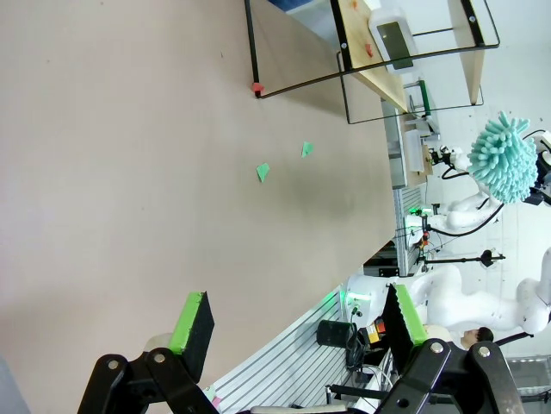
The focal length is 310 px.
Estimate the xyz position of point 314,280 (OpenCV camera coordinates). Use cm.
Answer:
(7.5, 13.3, 58.7)

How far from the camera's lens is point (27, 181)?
0.651 ft

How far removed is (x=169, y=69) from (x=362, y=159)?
25.65 inches

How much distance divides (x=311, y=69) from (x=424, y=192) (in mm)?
2927

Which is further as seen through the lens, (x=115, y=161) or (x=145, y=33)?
(x=145, y=33)

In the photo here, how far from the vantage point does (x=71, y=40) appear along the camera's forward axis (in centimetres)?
22.2

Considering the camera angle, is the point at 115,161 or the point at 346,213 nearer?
the point at 115,161

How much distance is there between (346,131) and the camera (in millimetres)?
775

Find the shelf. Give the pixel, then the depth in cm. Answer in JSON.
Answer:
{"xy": [362, 60], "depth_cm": 40.6}

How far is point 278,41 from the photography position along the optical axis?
1.746 feet

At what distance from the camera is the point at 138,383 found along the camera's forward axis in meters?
0.09

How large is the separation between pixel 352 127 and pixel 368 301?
571 millimetres

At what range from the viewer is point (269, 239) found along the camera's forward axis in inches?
18.67

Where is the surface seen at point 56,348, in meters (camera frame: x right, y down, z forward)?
(-0.190, 0.119, 0.204)

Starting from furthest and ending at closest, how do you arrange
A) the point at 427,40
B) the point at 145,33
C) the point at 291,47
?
the point at 427,40
the point at 291,47
the point at 145,33

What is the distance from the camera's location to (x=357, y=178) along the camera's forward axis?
817 millimetres

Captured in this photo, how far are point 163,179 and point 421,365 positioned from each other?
30.3 cm

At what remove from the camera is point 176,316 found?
32.0 cm
